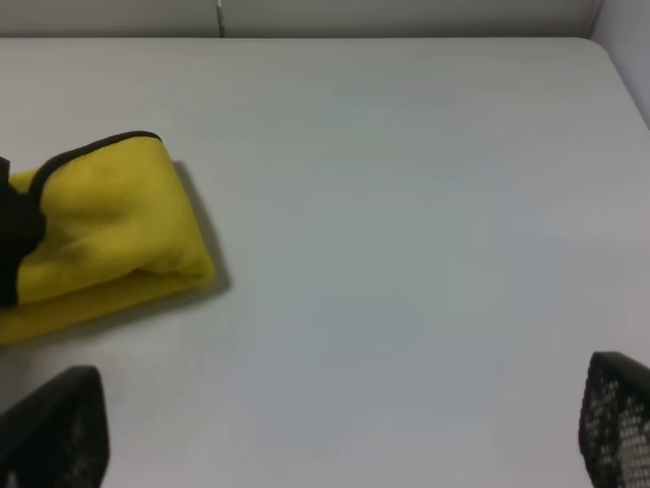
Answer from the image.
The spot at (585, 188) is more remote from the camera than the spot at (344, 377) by 12.2 cm.
